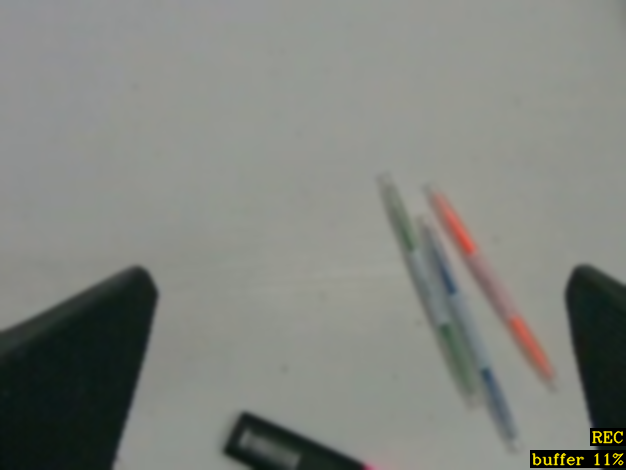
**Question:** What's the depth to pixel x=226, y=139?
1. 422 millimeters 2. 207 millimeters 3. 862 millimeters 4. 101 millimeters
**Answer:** 1

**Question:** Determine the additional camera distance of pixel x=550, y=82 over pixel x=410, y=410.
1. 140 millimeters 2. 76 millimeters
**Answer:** 2

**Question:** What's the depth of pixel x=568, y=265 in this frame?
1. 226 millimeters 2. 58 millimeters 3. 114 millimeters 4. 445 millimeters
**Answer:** 4

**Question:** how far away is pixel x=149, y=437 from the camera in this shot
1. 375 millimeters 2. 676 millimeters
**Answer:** 1

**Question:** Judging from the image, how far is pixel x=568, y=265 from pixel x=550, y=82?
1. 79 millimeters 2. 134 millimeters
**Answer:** 2

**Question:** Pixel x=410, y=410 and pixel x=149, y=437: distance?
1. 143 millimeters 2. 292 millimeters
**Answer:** 1

